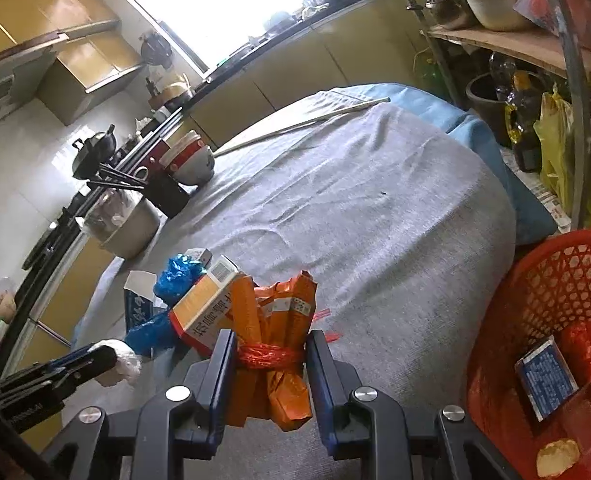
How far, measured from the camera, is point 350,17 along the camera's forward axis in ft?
3.795

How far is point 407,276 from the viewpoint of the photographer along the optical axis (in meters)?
0.199

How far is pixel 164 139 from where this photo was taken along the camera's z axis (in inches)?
51.31

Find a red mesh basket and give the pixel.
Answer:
(572,267)

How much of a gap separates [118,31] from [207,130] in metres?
1.249

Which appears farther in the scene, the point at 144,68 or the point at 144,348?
the point at 144,68

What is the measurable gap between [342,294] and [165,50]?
2.267 meters

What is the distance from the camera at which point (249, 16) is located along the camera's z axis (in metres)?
1.634

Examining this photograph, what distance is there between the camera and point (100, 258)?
797mm

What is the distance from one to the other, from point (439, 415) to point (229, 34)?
2.322m

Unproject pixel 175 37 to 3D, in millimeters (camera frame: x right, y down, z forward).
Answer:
(-847, -1539, 1712)

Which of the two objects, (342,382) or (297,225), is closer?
(342,382)

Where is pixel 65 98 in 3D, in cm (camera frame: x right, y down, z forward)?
(-131.1, -87.3, 120.3)

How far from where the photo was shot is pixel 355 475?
0.129 metres

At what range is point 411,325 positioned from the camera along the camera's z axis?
17.3cm

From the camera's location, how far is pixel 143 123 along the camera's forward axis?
167.8cm

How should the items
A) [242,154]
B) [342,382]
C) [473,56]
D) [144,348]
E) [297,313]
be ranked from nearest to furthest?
[342,382] → [297,313] → [144,348] → [242,154] → [473,56]

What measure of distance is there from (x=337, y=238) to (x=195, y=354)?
0.602 feet

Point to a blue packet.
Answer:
(546, 371)
